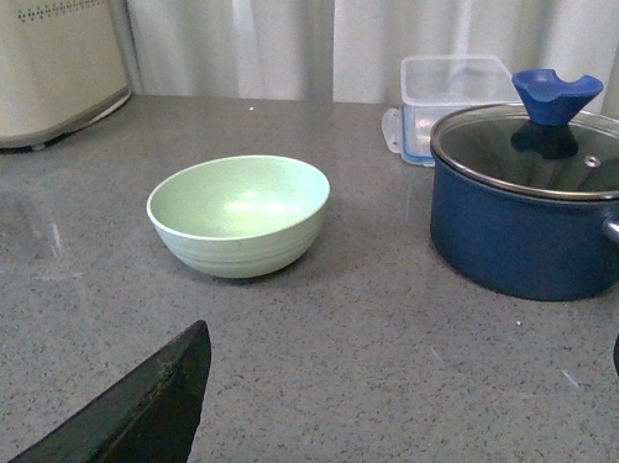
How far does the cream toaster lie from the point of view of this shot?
Somewhere near 56.1 centimeters.
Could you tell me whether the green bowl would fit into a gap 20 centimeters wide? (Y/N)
Y
